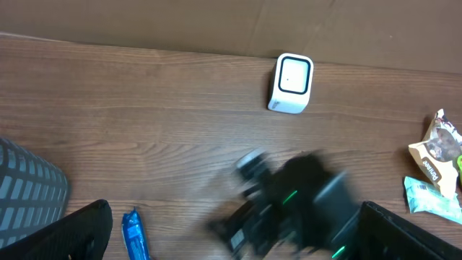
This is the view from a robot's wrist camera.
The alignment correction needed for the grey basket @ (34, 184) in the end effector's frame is 28.4 centimeters left and 14.3 centimeters down.
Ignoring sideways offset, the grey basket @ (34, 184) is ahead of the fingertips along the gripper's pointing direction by 19.3 centimeters.
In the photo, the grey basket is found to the left of the gripper.
